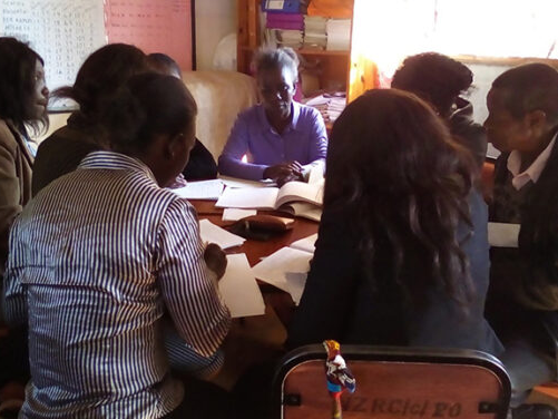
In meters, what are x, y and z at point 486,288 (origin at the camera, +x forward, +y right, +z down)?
(1.20, 0.40, 0.15)

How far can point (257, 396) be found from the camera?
1472mm

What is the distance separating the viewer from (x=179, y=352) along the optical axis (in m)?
1.26

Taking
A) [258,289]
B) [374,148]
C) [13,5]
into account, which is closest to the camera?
[374,148]

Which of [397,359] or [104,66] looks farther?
[104,66]

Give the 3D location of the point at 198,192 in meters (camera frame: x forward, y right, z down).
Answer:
(2.17, -0.28, -0.06)

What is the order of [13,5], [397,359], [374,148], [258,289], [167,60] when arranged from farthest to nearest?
1. [13,5]
2. [167,60]
3. [258,289]
4. [374,148]
5. [397,359]

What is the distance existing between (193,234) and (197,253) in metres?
0.04

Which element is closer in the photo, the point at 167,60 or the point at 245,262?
the point at 245,262

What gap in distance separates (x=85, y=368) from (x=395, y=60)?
2.55 meters

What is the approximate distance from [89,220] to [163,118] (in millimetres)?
234

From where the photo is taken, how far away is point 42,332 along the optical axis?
1.09 metres

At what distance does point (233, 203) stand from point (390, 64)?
1559 mm

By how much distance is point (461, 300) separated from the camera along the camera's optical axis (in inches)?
42.1

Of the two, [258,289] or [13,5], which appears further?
[13,5]

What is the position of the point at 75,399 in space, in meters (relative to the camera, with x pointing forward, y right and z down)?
(1.08, -0.36, 0.33)

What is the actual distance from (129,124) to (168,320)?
1.29ft

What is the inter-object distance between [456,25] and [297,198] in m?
1.58

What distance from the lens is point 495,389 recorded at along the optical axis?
3.05 ft

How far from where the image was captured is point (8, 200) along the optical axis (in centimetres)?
167

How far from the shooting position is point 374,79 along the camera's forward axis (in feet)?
10.9

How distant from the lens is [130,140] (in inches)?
44.5

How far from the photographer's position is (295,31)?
349 cm
